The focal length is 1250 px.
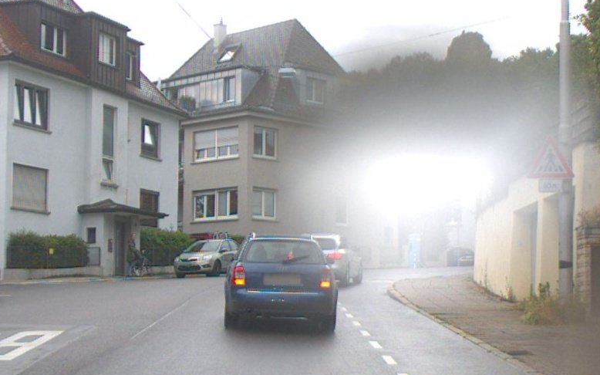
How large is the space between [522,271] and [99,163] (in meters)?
26.7

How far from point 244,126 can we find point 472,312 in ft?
133

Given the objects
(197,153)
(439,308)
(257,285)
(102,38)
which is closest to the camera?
(257,285)

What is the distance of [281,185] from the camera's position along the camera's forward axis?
214ft

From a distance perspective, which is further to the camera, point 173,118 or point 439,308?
point 173,118

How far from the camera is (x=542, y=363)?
15.0 meters

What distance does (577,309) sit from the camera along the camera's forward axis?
21371 millimetres

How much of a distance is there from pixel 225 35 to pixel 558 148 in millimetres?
54239

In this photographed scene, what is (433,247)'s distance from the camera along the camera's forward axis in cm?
7240

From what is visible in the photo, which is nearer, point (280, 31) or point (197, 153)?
point (197, 153)

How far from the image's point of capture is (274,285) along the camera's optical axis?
18.0 meters

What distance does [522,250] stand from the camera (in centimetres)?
2825

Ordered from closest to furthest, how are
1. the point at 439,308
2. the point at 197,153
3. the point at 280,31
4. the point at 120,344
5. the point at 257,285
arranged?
the point at 120,344 < the point at 257,285 < the point at 439,308 < the point at 197,153 < the point at 280,31

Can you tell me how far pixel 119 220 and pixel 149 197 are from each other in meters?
5.02

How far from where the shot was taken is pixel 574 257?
22.2 m

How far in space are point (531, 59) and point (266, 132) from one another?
29994 millimetres

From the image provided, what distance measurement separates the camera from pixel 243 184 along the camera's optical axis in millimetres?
63689

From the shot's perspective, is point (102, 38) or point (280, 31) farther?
point (280, 31)

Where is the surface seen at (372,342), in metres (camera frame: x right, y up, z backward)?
(1.01, -2.06, -17.28)

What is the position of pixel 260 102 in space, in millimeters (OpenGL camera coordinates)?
(-2124, 4289, -66137)

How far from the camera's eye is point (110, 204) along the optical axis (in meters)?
51.0

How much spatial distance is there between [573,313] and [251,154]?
43166mm

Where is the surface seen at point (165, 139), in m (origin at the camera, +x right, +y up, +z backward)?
(-6.16, 2.11, -57.13)
